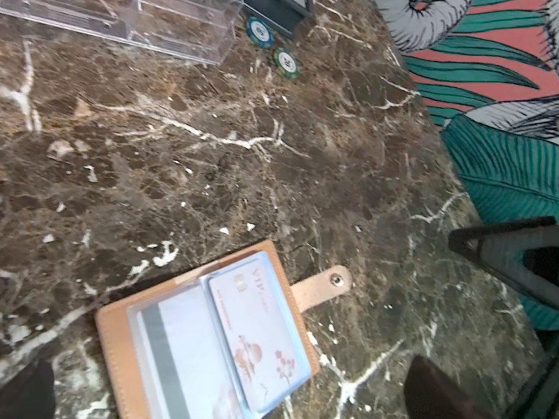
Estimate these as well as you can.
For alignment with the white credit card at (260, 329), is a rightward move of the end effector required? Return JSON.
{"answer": true}
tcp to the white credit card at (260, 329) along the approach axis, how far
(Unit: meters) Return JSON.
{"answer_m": 0.134}
